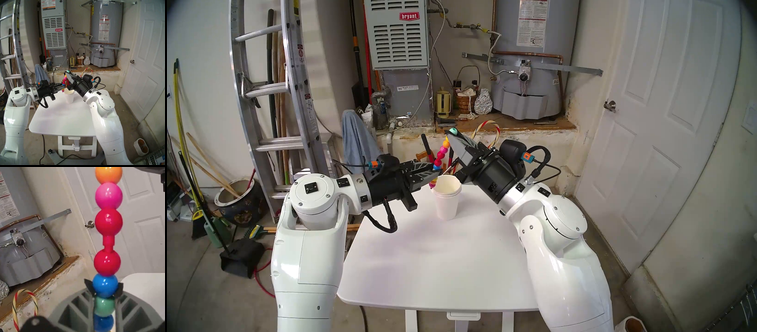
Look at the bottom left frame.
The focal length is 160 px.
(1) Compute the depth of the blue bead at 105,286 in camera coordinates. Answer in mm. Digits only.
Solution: 120
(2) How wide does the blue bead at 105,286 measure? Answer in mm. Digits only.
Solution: 19
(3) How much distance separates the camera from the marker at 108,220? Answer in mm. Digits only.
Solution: 114
